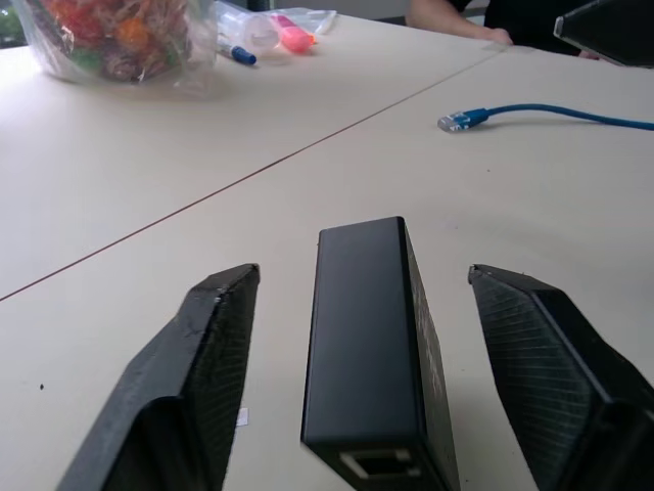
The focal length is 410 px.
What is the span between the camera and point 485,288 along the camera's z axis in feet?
0.32

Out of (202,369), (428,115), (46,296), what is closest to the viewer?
(202,369)

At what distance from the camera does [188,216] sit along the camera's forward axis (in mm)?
217

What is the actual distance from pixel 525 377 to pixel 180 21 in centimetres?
40.4

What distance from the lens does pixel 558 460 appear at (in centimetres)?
6.3

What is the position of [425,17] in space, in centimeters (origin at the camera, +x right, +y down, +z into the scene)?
(19.4, -44.9, 78.2)

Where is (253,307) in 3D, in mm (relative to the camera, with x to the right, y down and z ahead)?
(-18, 15, 101)

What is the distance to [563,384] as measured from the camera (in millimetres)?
63

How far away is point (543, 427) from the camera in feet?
0.22

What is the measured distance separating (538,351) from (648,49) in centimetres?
13.7

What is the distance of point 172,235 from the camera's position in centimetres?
20.4

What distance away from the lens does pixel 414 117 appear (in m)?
0.33

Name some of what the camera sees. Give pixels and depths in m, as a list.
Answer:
- small flat matte-black plastic box [372,358]: 0.077 m

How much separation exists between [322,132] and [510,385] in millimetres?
258

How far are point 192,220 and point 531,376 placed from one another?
0.18 m

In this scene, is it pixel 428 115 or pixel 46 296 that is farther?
pixel 428 115

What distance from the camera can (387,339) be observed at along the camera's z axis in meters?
0.08

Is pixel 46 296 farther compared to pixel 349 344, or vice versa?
pixel 46 296
